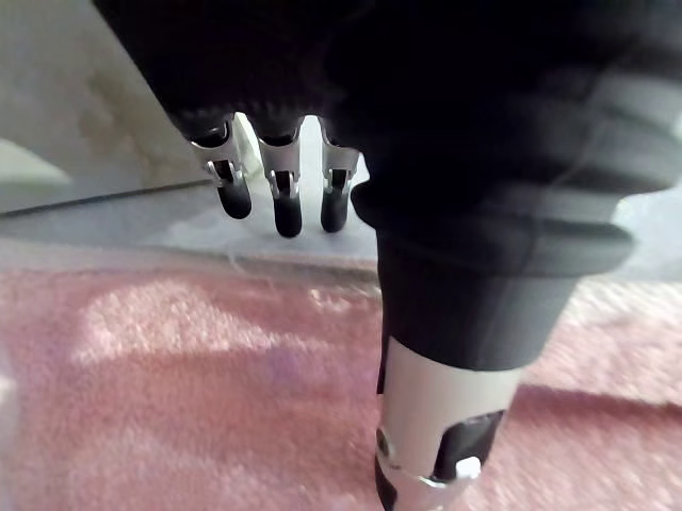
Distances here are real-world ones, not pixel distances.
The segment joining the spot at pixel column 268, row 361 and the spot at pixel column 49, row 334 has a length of four inches.
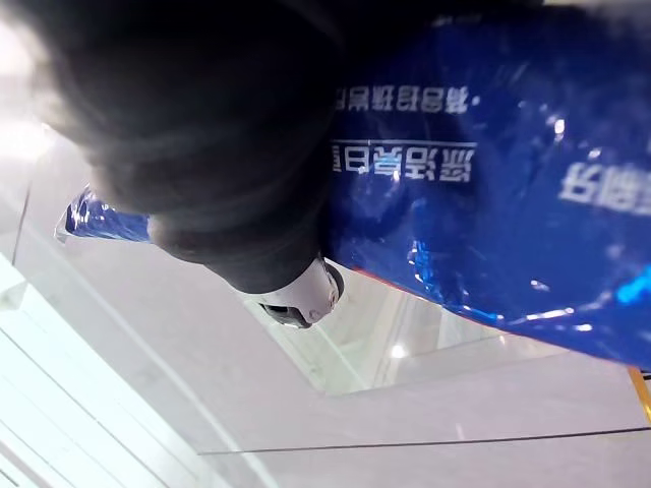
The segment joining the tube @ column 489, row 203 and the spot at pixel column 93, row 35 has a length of three inches.
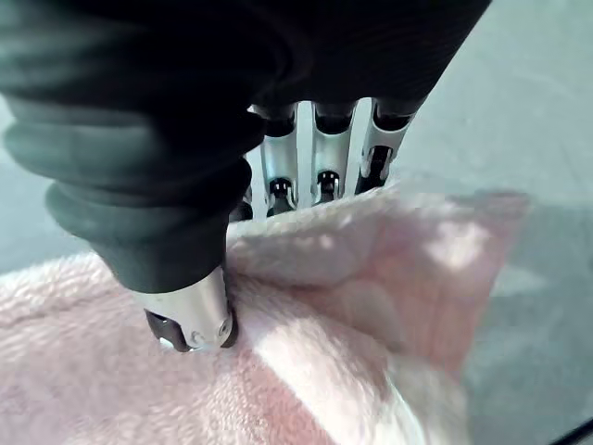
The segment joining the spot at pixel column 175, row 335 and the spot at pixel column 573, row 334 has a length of twelve inches.
